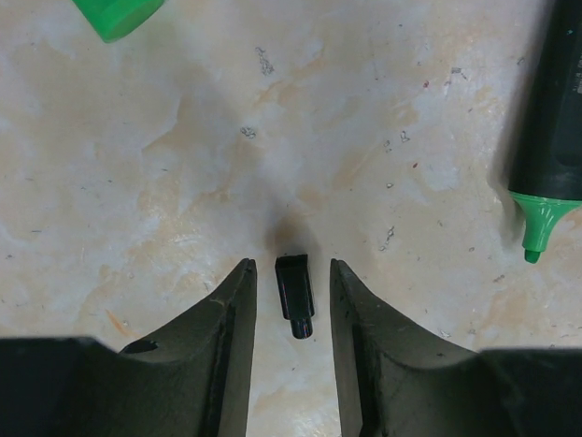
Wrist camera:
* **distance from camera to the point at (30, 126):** 0.16m.
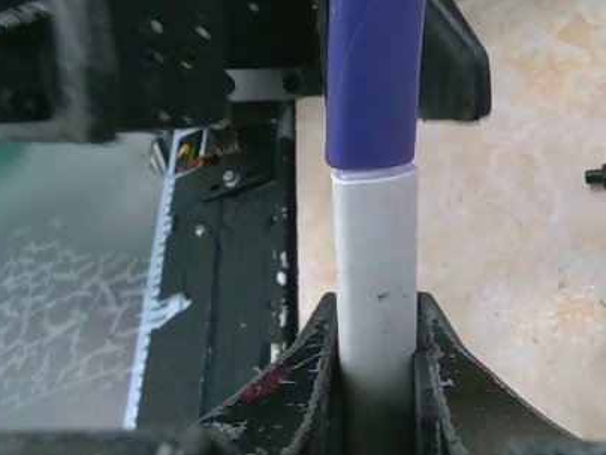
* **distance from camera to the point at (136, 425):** 0.46m.
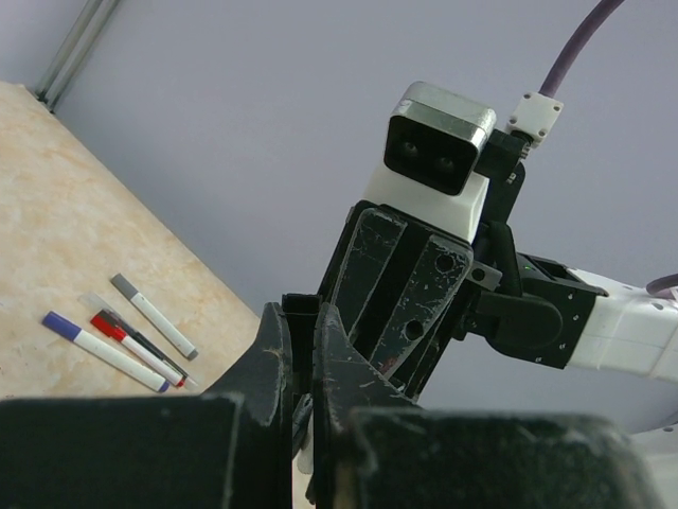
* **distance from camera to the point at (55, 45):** 0.68m.
